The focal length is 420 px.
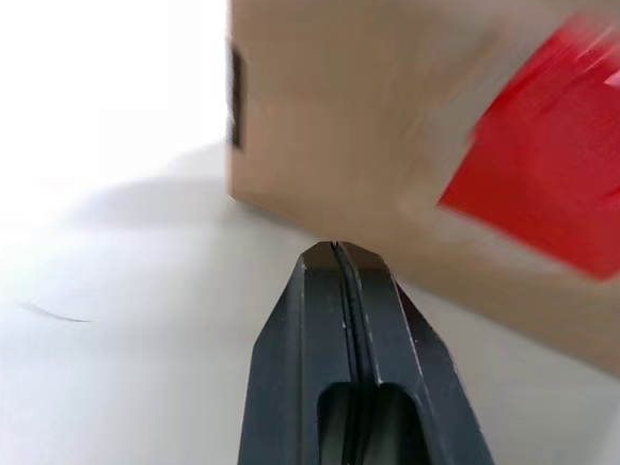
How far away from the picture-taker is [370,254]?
81mm

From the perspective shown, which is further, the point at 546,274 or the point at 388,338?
the point at 546,274

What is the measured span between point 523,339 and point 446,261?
0.033m

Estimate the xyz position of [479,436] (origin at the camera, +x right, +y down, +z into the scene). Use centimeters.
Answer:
(2.2, 2.7, 5.4)

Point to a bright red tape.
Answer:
(560, 175)

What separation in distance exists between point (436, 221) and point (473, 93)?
0.105 feet

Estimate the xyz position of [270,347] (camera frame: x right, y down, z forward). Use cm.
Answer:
(-0.6, 1.7, 6.3)

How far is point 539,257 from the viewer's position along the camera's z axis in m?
0.099

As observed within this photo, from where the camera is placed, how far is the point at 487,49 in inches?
3.03

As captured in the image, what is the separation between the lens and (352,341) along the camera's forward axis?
63 mm

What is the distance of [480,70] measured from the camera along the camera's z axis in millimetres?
79

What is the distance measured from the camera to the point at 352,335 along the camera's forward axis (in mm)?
64

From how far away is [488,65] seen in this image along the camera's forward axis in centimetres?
7.8

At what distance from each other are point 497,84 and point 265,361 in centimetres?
6.6

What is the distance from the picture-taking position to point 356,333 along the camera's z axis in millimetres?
64
